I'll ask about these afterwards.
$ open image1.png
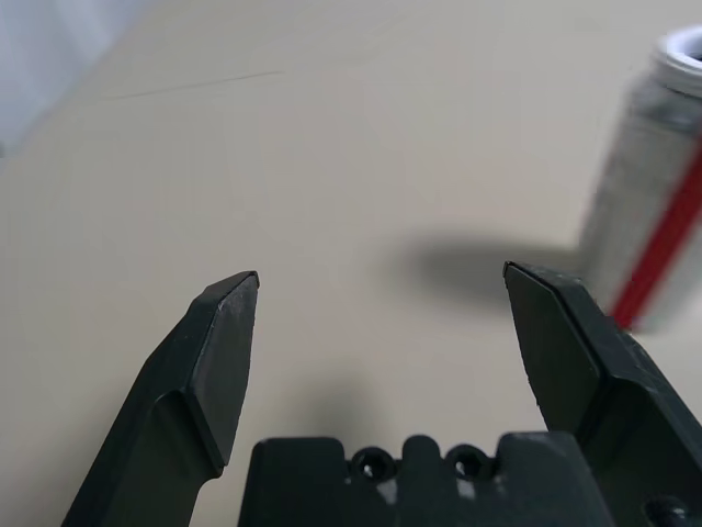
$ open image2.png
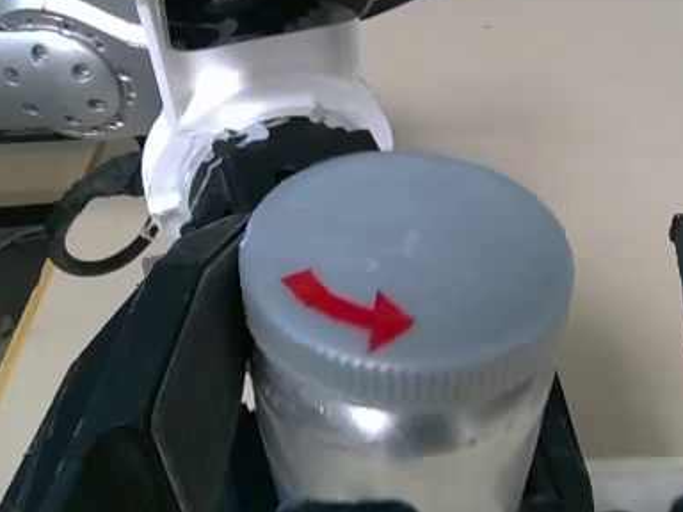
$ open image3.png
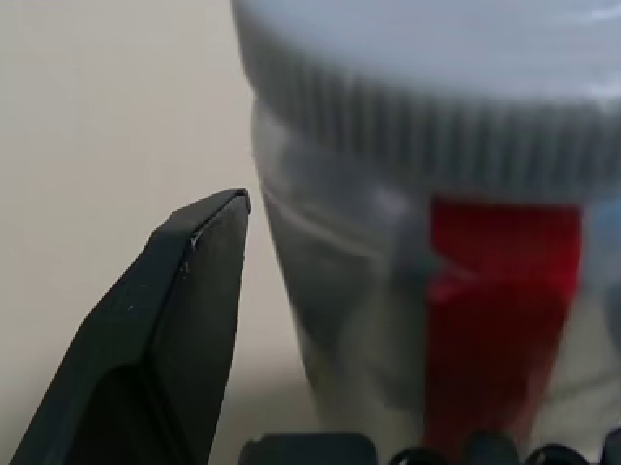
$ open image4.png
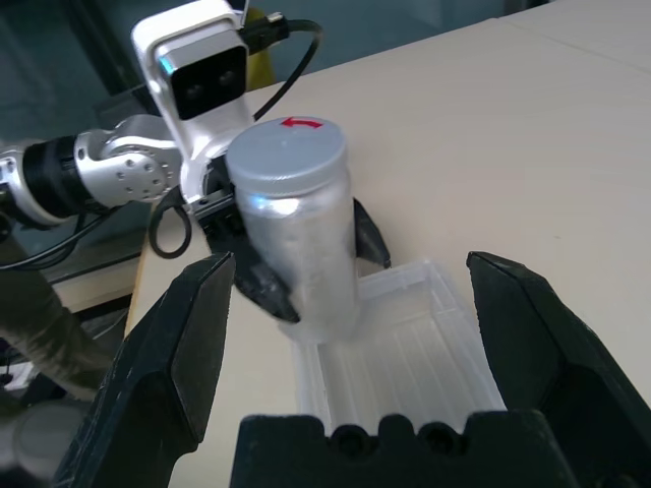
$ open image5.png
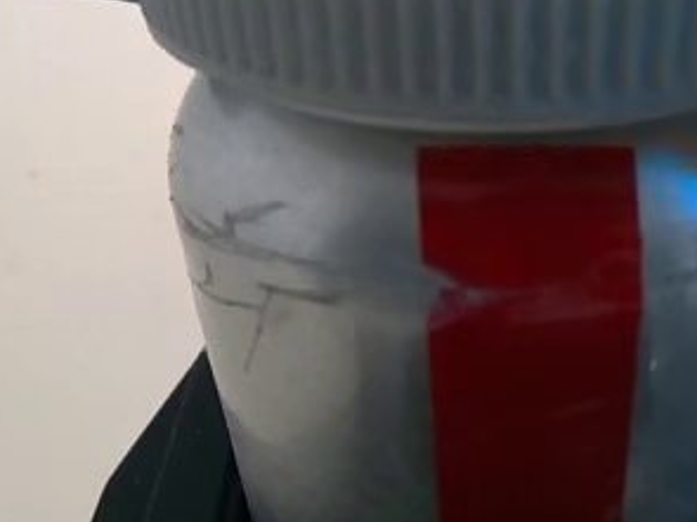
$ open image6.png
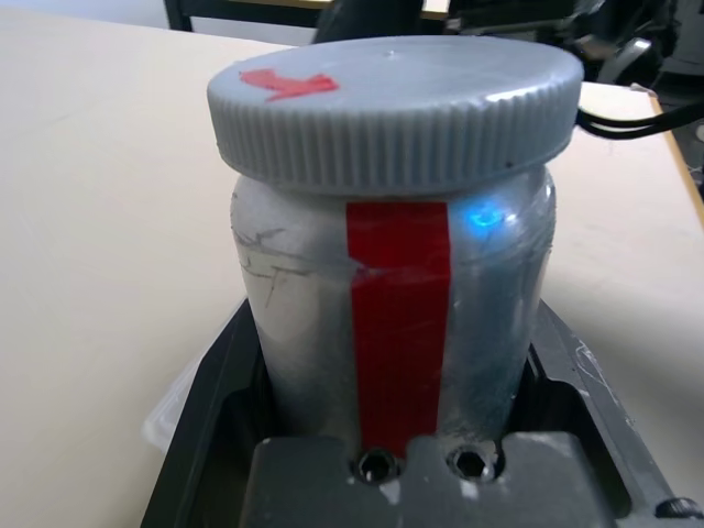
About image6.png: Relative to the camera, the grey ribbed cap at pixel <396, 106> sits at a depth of 5.0cm.
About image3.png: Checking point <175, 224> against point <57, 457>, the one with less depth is point <57, 457>.
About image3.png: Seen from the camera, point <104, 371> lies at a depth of 8.0cm.
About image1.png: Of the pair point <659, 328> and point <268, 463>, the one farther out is point <659, 328>.
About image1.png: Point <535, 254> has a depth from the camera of 21.8cm.
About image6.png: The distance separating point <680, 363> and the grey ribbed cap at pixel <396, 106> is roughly 22.8cm.
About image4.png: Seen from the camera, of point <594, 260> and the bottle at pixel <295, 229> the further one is point <594, 260>.
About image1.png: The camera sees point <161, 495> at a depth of 7.3cm.
